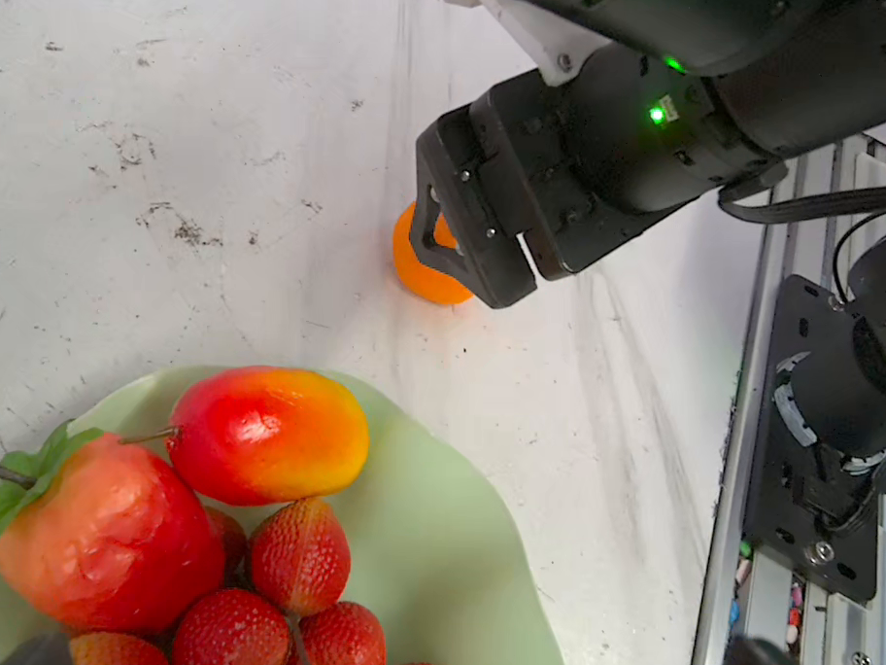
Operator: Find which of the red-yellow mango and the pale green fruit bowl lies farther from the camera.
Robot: pale green fruit bowl
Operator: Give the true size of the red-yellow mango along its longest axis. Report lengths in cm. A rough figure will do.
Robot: 7
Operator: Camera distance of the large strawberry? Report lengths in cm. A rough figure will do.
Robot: 20
